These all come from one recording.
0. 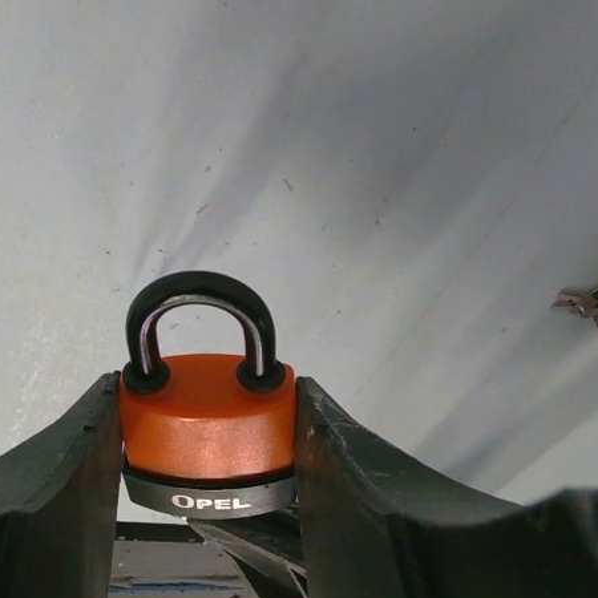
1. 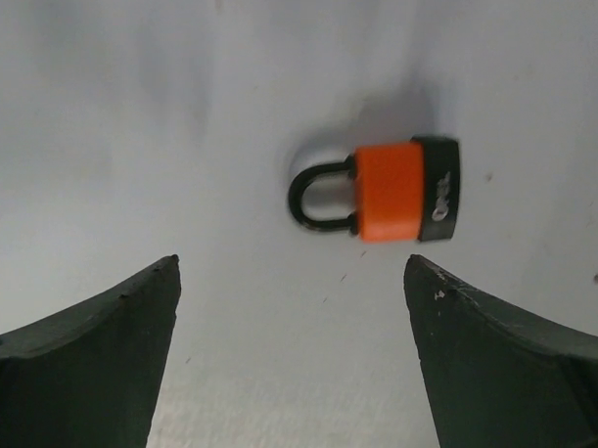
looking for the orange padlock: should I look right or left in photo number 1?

right

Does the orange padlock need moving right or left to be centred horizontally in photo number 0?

right

